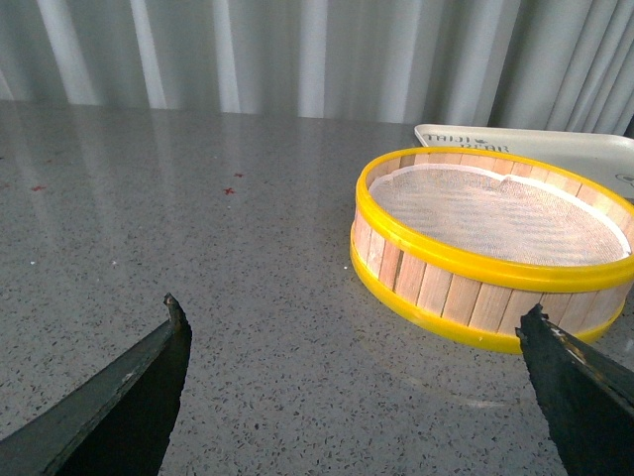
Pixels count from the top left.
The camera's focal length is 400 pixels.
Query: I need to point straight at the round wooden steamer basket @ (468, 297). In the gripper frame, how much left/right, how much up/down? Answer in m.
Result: Right: 0.087 meters; down: 0.083 meters
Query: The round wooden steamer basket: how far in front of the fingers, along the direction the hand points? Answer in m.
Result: 0.121 meters
